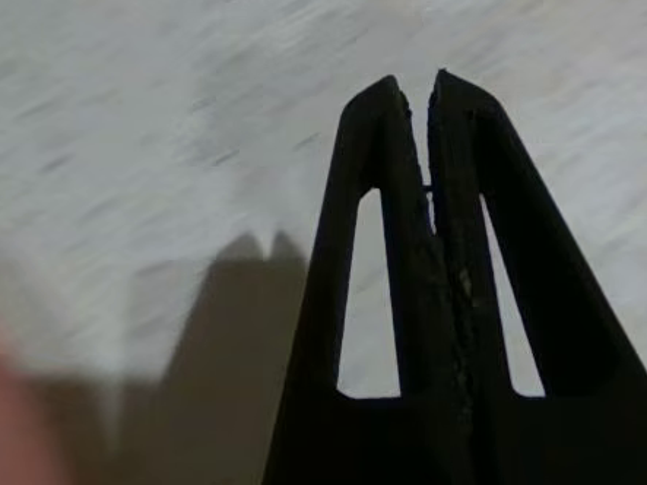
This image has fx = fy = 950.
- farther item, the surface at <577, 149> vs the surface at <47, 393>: surface at <577, 149>
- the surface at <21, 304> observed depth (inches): 8
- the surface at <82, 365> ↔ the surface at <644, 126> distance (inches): 6
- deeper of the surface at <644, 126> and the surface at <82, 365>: surface at <644, 126>
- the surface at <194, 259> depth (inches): 8
